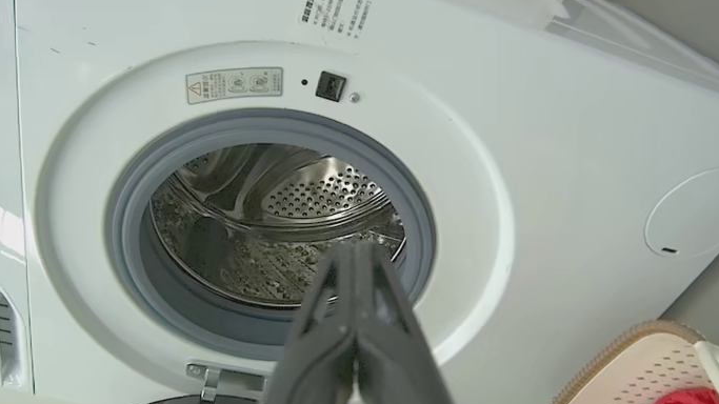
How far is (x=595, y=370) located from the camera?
53.7 centimetres

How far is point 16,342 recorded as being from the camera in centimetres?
59.2

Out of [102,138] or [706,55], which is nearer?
[102,138]

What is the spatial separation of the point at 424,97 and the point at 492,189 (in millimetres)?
123

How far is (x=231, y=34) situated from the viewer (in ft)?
1.30

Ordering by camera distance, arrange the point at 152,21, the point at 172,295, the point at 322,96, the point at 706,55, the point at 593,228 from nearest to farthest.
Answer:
the point at 152,21
the point at 322,96
the point at 593,228
the point at 172,295
the point at 706,55

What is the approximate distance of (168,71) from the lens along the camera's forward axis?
42.8 cm

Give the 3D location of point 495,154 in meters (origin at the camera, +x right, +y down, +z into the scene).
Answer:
(0.120, -0.043, 0.472)

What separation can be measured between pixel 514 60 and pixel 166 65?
0.917 ft

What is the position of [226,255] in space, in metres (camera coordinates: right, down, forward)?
(-0.238, 0.095, 0.920)

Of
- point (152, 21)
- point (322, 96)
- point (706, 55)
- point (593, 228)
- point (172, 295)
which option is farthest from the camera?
point (706, 55)

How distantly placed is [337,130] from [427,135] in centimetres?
8.2

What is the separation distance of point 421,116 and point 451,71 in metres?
0.05

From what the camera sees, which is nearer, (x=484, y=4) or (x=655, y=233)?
(x=484, y=4)

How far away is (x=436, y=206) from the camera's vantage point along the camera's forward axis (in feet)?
1.72

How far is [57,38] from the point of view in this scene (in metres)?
0.40

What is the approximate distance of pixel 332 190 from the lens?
87.9 cm

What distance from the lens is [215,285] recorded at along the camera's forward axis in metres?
0.68

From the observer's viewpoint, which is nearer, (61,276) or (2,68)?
(2,68)

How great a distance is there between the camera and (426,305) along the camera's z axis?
0.60m

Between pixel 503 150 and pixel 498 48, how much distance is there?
93mm

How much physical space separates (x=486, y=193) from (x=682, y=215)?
0.20 m

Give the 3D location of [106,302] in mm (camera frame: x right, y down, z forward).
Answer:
(-289, 115, 581)
